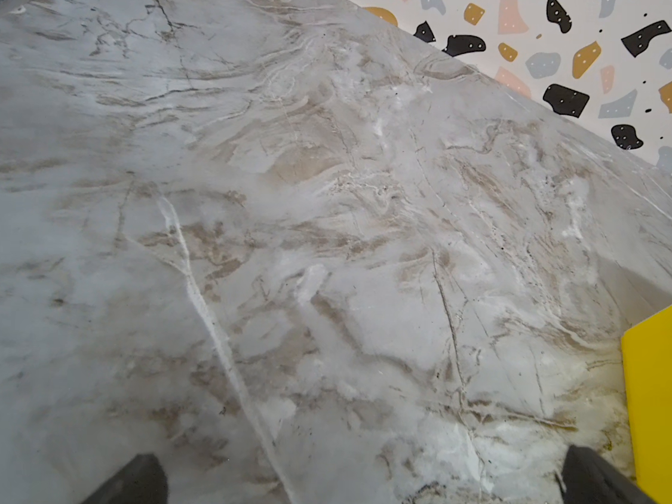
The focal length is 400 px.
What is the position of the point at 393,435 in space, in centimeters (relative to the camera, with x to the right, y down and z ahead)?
(3.1, 8.9, 20.9)

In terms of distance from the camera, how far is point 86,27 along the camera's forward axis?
11.53 inches

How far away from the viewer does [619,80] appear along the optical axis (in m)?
0.461

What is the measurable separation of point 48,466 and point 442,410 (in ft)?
0.590

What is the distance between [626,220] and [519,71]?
21.5cm

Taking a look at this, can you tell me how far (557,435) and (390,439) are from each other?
111mm

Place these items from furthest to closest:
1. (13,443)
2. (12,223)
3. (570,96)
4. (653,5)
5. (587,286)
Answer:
(570,96)
(653,5)
(587,286)
(12,223)
(13,443)

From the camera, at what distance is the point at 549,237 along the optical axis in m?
0.333

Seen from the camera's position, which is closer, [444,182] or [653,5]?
[444,182]

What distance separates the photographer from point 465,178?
33.8 cm

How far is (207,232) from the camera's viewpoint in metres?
0.238

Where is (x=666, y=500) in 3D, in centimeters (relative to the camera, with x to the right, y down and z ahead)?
(18.3, 12.8, 21.0)

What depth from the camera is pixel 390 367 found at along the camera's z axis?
228 millimetres

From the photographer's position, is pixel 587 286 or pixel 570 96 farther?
pixel 570 96

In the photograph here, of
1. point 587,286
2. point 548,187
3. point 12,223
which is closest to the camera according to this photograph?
point 12,223

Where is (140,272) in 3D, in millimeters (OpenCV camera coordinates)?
(-99, 9, 215)

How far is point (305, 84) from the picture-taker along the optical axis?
13.23 inches

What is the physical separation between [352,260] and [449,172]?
0.135 meters

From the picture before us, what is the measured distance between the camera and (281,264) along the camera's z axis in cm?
24.1

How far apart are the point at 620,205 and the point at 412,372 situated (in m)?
0.324

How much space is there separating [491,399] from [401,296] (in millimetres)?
78

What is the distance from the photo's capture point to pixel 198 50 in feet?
1.037

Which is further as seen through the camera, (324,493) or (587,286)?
(587,286)
